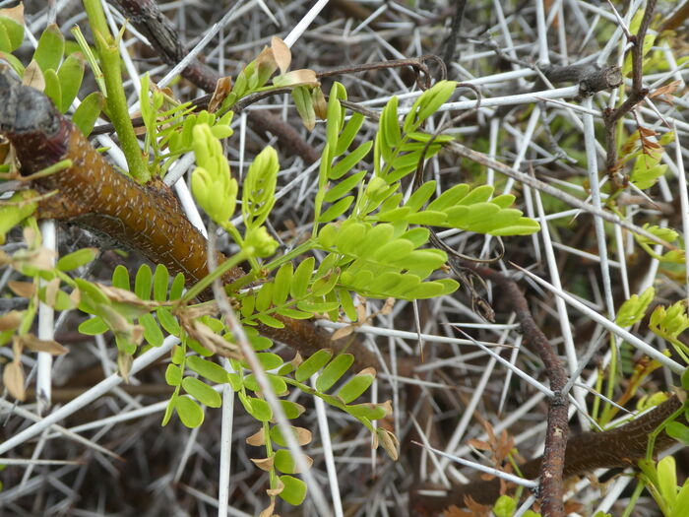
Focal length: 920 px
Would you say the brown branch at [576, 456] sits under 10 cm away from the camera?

No

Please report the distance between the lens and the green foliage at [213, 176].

Approximately 16.0 cm

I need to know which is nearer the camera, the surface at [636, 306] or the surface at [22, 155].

The surface at [22, 155]

